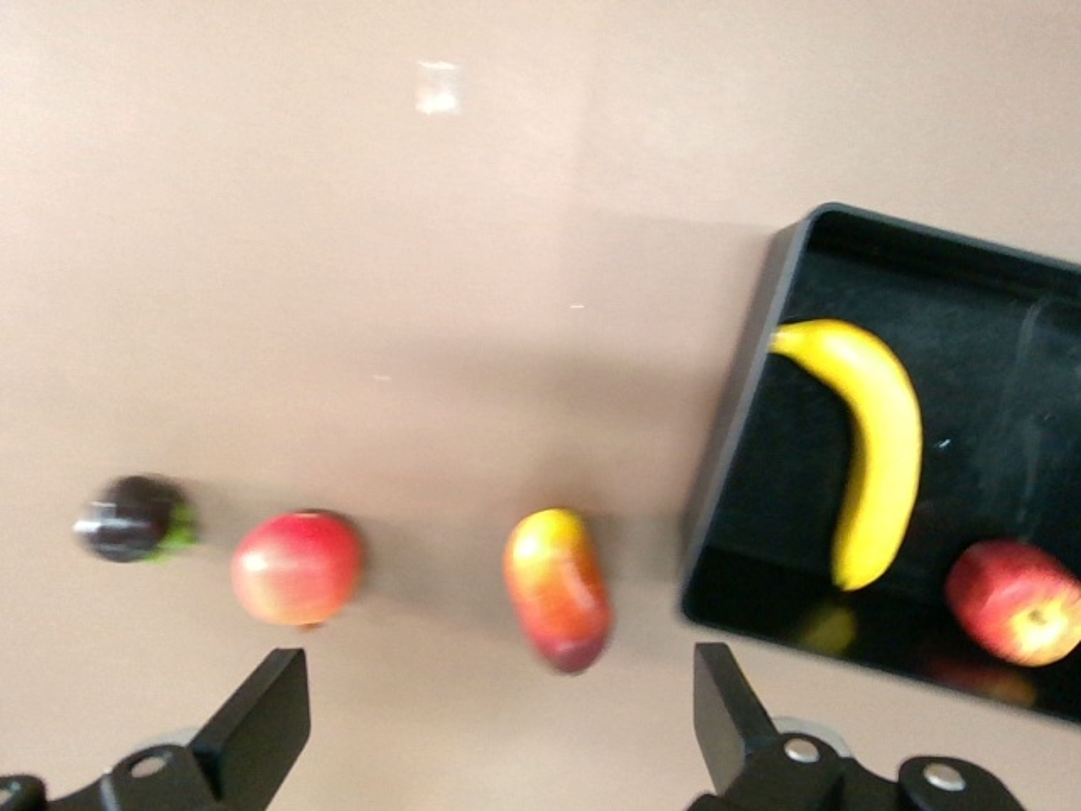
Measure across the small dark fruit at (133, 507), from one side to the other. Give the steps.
Physical size ≈ 6.1 cm
Edge pixels: (129, 476), (141, 560)
Apparent size = √((141 − 129)² + (560 − 476)²) = 85 px
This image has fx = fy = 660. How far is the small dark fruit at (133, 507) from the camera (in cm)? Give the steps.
Depth = focal length × physical size ÷ apparent size = 660 × 6.1 ÷ 85 = 47.4 cm
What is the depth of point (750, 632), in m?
0.38
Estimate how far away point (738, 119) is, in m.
0.40
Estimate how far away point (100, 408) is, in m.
0.49
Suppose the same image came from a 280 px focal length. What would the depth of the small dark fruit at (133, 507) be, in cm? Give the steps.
Depth = focal length × physical size ÷ apparent size = 280 × 6.1 ÷ 85 = 20.1 cm
